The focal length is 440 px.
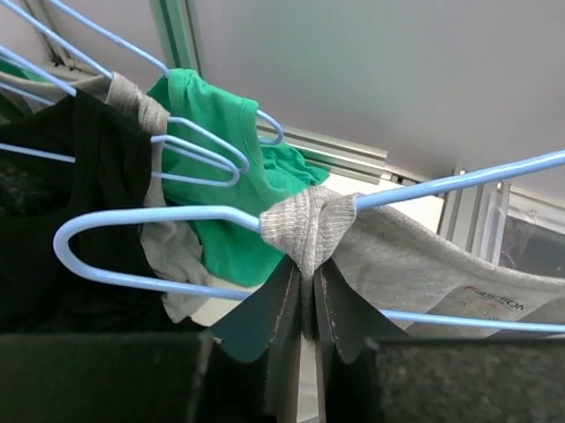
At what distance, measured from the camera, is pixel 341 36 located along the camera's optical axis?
54.3cm

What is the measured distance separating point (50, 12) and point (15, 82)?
522mm

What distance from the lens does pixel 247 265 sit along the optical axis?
0.578 m

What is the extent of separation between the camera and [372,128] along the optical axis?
65.2 cm

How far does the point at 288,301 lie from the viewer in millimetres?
99

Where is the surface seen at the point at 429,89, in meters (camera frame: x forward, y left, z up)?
(0.564, -0.195, 0.161)

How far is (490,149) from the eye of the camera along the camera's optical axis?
0.613m

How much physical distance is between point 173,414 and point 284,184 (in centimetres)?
58.8

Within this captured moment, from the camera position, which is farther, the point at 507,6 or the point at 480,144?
the point at 480,144

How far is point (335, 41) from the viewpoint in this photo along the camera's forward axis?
21.82 inches

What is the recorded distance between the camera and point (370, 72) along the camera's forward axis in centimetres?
57.4

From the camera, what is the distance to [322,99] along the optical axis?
0.641 metres

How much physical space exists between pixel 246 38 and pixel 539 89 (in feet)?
1.258

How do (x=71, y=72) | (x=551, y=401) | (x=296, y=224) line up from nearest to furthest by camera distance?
1. (x=551, y=401)
2. (x=296, y=224)
3. (x=71, y=72)

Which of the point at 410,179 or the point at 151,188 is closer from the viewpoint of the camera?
the point at 151,188

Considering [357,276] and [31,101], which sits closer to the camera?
[357,276]

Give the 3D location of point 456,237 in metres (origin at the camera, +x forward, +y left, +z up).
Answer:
(0.613, -0.250, -0.038)

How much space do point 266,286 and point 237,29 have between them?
556 millimetres

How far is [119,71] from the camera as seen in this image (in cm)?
80.6

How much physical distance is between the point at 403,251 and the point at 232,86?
574 mm

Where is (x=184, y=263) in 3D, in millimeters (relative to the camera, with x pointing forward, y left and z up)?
(535, 117, -62)

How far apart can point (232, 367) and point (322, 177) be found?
622 millimetres

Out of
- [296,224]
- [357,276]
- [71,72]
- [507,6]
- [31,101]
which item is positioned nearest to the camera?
[296,224]
